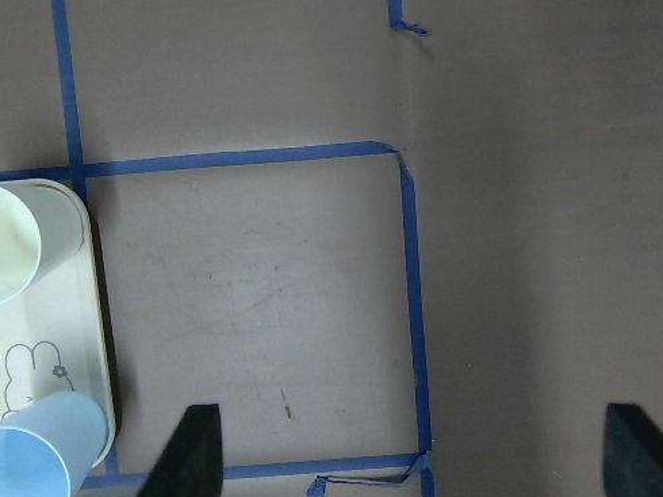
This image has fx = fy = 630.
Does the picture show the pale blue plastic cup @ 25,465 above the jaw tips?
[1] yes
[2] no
2

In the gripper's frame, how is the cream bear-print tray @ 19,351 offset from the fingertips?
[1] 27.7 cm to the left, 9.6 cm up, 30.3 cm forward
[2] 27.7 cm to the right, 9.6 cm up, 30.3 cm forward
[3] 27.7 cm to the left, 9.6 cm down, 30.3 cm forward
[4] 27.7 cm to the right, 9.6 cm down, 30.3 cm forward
3

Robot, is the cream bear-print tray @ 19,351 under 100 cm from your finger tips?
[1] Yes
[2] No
1

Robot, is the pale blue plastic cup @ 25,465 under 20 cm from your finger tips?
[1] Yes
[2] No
2

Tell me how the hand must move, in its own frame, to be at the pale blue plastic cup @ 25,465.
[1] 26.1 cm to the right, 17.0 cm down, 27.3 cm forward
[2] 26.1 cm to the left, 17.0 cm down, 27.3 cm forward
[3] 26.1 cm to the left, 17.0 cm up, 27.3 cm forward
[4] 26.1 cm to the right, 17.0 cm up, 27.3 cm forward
2

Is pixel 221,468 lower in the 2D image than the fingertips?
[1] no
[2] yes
2

